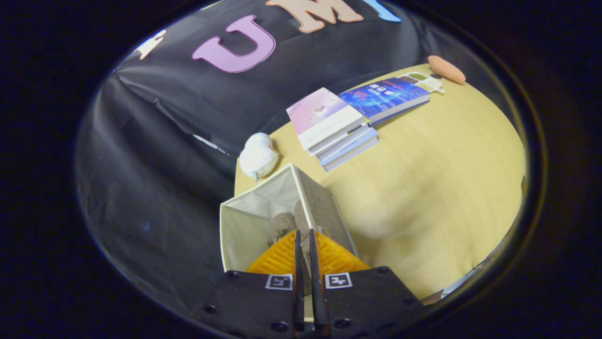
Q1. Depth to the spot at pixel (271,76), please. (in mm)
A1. 543 mm

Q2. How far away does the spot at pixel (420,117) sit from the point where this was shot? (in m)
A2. 0.320 m

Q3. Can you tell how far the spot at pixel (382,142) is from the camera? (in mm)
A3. 359 mm

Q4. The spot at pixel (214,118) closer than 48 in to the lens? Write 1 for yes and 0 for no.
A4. 1

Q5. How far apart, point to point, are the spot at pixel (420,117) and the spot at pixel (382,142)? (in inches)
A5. 6.5 in

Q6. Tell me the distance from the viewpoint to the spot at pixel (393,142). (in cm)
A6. 34.3 cm

